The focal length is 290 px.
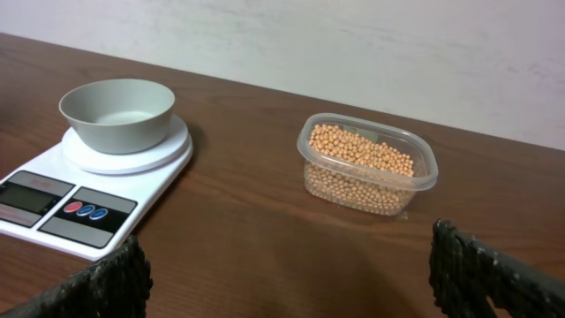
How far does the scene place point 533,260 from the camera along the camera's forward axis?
1.069 feet

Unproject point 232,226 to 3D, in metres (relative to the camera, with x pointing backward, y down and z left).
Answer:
(-0.311, 0.075, 0.051)

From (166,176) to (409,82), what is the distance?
1.579 feet

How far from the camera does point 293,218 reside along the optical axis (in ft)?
1.087

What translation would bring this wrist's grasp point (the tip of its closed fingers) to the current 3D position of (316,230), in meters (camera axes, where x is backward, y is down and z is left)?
(-0.226, 0.048, -0.042)

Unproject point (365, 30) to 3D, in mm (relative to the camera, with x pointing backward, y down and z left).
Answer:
(-528, -235, -158)

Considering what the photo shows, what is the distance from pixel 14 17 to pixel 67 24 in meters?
0.141

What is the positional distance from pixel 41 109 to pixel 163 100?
9.31 inches

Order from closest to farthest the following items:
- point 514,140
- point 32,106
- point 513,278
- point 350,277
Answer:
point 513,278 → point 350,277 → point 32,106 → point 514,140

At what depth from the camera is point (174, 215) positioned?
311 millimetres

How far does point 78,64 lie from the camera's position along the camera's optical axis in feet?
1.990

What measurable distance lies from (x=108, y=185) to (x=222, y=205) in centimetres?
12.3

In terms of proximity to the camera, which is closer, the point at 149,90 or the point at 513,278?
the point at 513,278

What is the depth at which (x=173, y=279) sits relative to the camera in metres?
0.254

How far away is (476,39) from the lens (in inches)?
19.68

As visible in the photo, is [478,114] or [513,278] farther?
[478,114]

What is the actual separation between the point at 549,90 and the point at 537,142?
0.363ft

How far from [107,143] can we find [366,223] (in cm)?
30.4

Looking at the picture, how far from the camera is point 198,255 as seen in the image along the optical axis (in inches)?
10.88

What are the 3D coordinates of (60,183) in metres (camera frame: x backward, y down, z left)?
(-0.299, 0.027, 0.231)

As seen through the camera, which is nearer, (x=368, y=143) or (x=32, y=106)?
(x=368, y=143)

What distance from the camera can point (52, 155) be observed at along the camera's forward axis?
0.330m

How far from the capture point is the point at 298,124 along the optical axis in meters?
0.516

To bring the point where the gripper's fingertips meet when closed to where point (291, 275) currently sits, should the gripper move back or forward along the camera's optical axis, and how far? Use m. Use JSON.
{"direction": "forward", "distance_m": 0.178}

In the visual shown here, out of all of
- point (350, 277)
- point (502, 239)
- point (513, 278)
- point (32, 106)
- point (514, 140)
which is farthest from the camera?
point (514, 140)

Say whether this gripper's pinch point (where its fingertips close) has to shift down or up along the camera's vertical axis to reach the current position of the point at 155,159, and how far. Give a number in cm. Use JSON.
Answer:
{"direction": "up", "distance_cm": 3.3}

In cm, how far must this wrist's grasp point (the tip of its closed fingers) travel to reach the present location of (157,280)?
20.4
